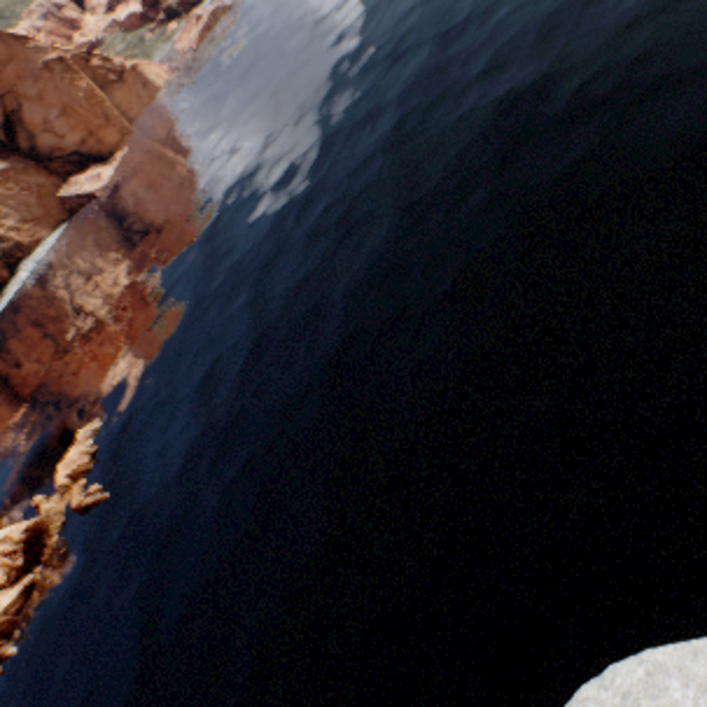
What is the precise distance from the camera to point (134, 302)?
67003mm

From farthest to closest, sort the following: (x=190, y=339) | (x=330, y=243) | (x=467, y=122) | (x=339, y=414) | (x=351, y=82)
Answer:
1. (x=351, y=82)
2. (x=190, y=339)
3. (x=330, y=243)
4. (x=467, y=122)
5. (x=339, y=414)

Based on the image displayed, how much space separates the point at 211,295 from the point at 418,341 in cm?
2437

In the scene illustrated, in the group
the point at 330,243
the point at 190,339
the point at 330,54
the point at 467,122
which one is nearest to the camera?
the point at 467,122

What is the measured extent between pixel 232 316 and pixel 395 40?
93.5 ft

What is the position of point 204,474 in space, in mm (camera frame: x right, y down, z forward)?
(-8135, 6635, 44236)

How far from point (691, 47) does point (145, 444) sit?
40.4m

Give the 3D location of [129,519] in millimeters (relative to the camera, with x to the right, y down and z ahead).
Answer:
(-12858, 9529, 47007)

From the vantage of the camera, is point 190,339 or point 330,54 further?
point 330,54

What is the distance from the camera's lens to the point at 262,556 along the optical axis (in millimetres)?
36880

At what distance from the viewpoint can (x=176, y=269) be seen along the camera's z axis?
65.1 meters

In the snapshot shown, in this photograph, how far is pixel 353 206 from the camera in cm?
5063

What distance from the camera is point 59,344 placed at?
7320 cm

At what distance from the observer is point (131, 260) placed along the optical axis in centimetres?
7383

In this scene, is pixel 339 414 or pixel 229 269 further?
pixel 229 269

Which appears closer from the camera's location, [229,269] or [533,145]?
[533,145]

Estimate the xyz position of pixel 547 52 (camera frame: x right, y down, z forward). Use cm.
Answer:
(1235, -1928, 4519)

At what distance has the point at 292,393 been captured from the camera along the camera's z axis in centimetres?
4287

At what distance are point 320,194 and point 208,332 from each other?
500 inches

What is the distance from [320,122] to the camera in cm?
6303

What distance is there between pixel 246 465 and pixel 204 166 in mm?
43216

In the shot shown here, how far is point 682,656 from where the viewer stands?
21165mm

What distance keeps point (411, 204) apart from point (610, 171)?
14.0 m
